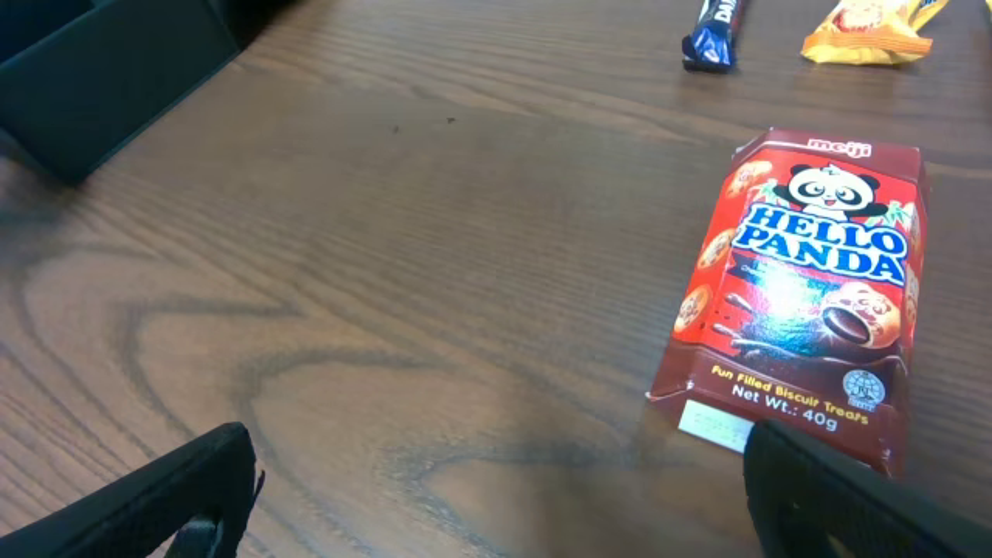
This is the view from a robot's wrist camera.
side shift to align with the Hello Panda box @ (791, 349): right by 9.9 centimetres
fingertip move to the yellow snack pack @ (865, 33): right by 21.6 centimetres, up by 8.0 centimetres, forward by 25.3 centimetres
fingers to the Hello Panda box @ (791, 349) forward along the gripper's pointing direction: 7.0 centimetres
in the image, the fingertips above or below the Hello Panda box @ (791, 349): below
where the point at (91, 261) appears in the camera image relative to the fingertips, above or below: above
